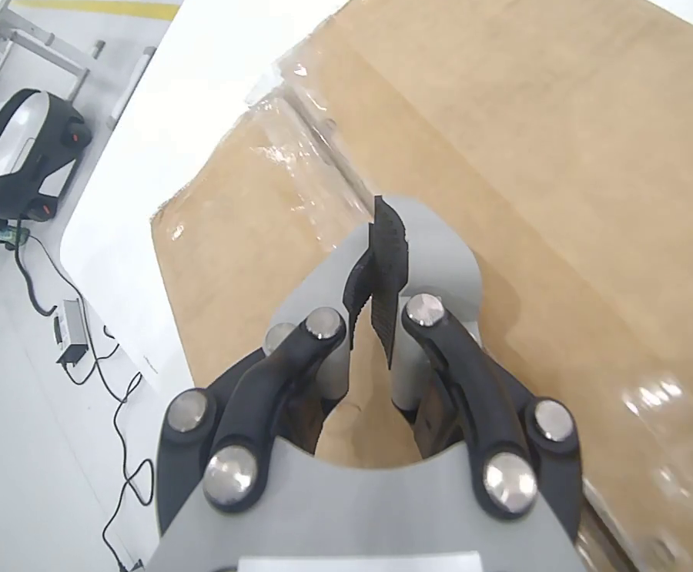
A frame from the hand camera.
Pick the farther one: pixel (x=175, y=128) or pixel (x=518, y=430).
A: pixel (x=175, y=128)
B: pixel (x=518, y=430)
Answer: A
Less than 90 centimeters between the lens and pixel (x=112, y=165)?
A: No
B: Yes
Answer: B
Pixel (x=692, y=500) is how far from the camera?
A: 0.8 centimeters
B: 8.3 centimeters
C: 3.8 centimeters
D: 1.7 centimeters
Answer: B
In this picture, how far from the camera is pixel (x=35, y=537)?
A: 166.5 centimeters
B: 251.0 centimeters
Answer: A
